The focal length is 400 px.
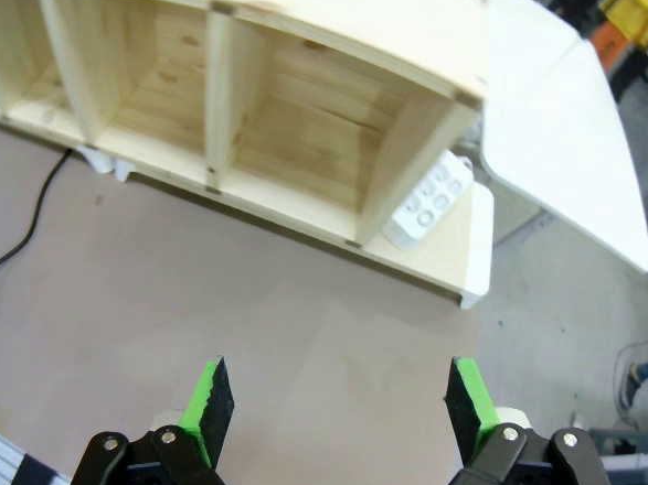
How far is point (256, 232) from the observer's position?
549mm

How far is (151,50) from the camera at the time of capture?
1.659 ft

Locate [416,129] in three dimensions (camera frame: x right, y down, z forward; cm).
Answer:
(9.4, -11.6, 39.1)

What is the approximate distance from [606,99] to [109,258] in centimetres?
154.8

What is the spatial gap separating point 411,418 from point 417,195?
30.4cm

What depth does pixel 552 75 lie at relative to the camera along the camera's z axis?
1.041 meters

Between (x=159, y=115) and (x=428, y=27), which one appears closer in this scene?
(x=428, y=27)

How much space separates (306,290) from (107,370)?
28.0cm

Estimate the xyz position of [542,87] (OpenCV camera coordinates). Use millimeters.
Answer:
(626, -453, 978)

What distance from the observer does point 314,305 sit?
0.528 m

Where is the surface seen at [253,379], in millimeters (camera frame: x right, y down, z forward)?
(-87, 168, 468)

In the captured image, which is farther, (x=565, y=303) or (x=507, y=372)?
(x=565, y=303)

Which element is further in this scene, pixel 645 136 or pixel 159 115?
pixel 645 136

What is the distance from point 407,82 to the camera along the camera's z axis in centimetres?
47.9

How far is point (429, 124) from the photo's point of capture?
344 millimetres

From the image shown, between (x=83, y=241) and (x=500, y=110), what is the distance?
88.8cm

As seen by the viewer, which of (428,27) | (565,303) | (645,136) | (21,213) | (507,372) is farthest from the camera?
(645,136)

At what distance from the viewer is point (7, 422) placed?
352mm

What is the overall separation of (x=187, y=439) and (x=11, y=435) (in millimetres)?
482

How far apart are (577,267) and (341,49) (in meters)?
2.271

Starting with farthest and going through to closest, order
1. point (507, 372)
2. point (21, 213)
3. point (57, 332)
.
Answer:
point (507, 372) → point (21, 213) → point (57, 332)

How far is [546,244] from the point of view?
77.92 inches

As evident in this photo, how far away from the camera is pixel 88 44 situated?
1.179 ft
